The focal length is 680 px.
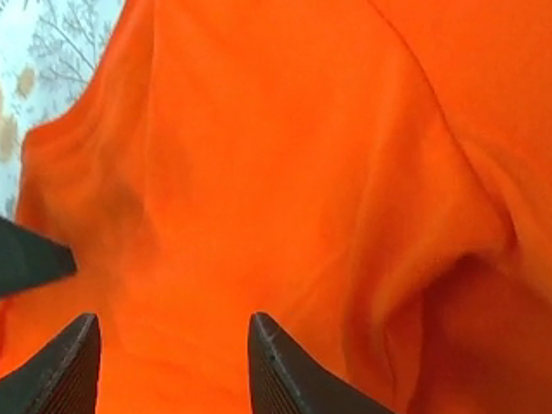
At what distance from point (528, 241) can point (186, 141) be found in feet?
0.469

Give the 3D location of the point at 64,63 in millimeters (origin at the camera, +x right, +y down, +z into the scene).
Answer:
(-117, -80, 367)

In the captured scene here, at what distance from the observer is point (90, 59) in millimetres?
347

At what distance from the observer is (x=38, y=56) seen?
394mm

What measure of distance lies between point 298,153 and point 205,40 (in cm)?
7.1

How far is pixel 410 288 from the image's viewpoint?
18.4 centimetres

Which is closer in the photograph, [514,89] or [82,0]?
[514,89]

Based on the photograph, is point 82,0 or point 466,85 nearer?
point 466,85

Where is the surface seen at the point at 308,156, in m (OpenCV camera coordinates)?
(0.010, -0.016, 0.224)

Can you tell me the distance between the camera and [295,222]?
223 millimetres

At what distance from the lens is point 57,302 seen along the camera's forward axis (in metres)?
0.328

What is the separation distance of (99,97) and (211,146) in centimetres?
9.6

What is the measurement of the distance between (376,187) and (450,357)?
50 millimetres

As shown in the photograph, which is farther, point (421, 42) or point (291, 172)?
point (291, 172)

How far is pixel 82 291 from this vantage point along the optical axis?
1.038 feet

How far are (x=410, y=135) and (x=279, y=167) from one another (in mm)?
53

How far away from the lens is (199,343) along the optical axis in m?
0.245

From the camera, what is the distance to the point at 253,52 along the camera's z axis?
0.250 meters

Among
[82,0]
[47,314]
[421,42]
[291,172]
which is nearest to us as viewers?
[421,42]

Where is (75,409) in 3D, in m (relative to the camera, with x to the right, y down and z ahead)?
(-0.033, 0.034, 0.108)

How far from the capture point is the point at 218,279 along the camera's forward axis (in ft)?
0.804

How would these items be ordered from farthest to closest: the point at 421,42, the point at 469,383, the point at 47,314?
the point at 47,314 > the point at 421,42 > the point at 469,383

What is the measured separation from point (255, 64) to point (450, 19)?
7.5cm
